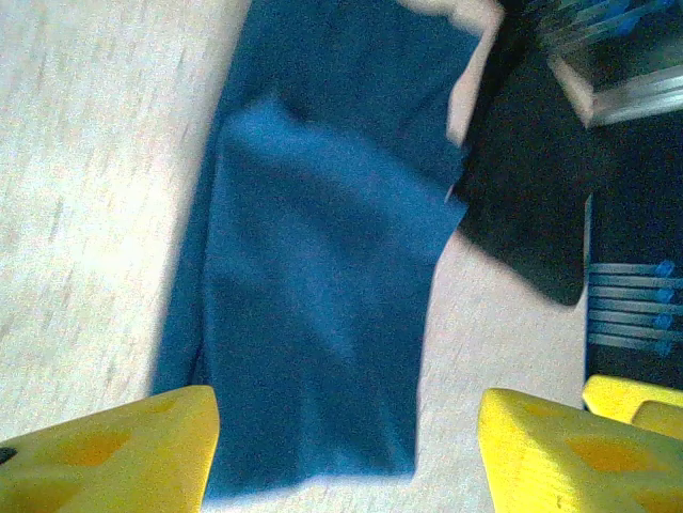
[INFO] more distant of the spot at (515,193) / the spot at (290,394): the spot at (515,193)
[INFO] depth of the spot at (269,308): 9.6 inches
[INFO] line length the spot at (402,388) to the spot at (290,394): 4.2 inches
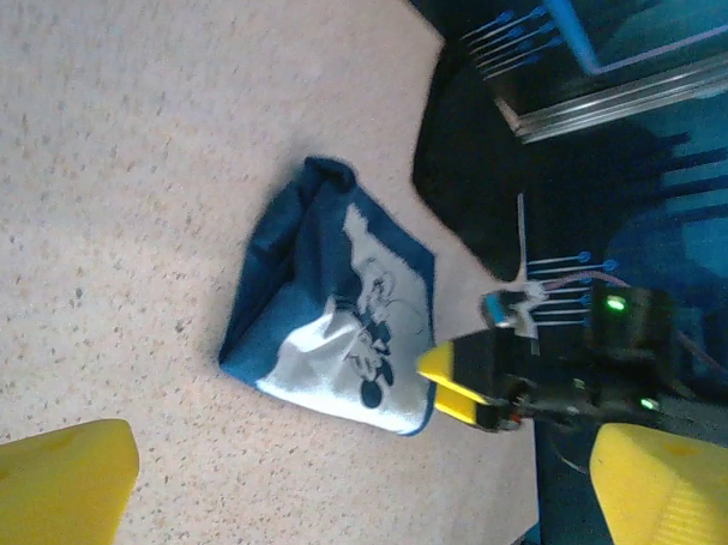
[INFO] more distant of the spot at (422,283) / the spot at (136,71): the spot at (422,283)
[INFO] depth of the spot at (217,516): 12.1 inches
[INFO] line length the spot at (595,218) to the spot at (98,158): 29.9 inches
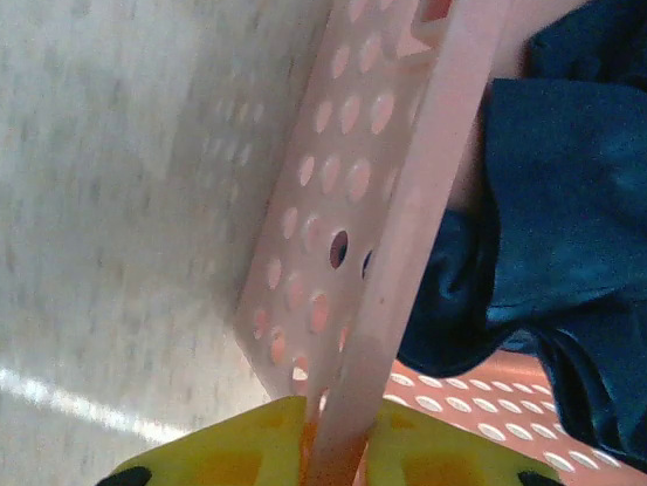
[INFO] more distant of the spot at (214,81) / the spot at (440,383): the spot at (440,383)
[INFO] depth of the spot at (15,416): 5.1 inches
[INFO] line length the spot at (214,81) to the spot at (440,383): 5.1 inches
